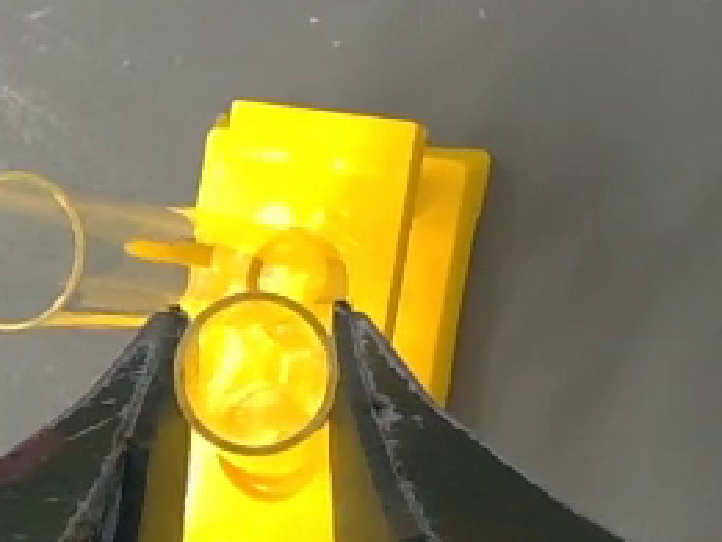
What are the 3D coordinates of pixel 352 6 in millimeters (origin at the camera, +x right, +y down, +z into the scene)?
(-3, -75, 305)

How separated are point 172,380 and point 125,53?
0.746 feet

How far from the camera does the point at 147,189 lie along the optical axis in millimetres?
321

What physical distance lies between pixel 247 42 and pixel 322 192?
0.11 metres

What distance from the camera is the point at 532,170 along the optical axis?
0.960ft

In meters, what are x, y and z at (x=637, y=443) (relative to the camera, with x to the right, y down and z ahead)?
(0.070, 0.044, 0.286)

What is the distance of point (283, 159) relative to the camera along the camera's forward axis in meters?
0.22

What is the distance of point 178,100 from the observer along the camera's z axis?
31.9cm

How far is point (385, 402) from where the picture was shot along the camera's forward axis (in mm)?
112

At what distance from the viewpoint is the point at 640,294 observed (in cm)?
28.6

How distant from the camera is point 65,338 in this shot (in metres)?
0.33

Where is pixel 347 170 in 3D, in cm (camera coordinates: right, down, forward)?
(-0.3, -2.1, 22.2)

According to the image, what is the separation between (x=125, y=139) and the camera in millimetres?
323

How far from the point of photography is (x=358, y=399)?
0.370 feet
